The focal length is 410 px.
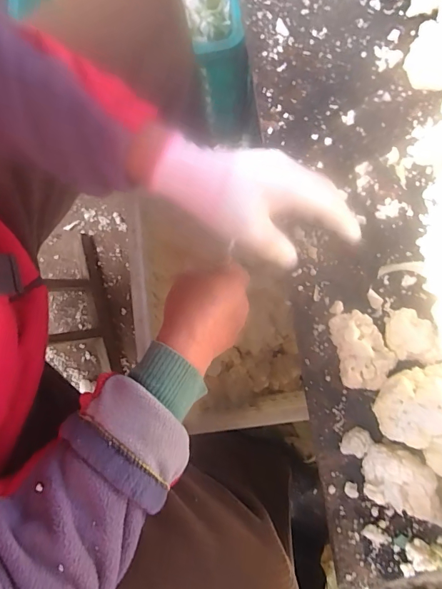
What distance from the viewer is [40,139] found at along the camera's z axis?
0.318 meters

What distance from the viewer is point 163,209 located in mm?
630

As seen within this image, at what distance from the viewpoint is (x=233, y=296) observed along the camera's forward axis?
37.2 centimetres

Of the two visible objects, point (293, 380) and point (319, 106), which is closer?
point (319, 106)

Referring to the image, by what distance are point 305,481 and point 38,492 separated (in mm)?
556

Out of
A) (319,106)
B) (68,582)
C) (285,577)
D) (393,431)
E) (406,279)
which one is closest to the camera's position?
(68,582)

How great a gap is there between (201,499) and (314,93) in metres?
0.451

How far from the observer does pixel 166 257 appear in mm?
616

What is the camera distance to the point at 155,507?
30.9 centimetres

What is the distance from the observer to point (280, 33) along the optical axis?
1.623 feet

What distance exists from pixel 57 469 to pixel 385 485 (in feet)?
0.927

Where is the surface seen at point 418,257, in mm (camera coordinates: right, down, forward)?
(211, -40, 435)

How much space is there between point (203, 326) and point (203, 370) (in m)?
0.035

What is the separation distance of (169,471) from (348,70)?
1.561 ft

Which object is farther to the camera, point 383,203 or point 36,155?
point 383,203

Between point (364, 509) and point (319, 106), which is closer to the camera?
point (364, 509)

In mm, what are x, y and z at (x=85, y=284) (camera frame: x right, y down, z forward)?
(-271, -20, 831)

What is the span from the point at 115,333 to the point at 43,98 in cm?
58.0

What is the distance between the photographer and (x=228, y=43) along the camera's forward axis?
600 millimetres

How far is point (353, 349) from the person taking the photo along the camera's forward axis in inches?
15.32

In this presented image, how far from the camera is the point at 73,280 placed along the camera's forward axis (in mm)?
827

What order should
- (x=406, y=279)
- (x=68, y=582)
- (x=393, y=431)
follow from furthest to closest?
(x=406, y=279) > (x=393, y=431) > (x=68, y=582)

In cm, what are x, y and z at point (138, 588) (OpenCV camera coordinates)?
(-6.1, 21.7, 31.5)
